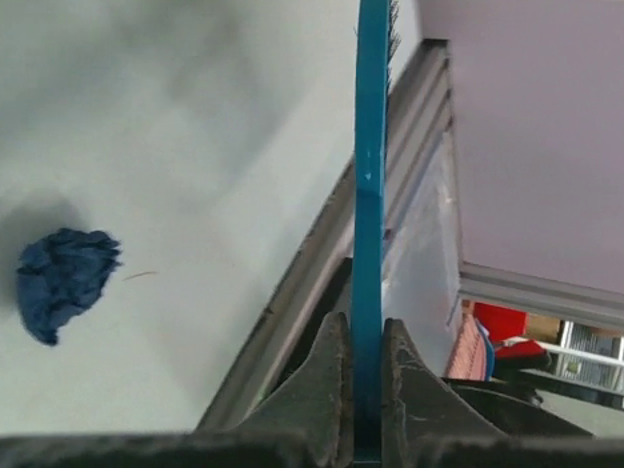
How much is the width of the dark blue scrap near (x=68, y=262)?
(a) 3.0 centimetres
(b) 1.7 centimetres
a
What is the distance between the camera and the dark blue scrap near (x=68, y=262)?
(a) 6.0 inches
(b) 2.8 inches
a
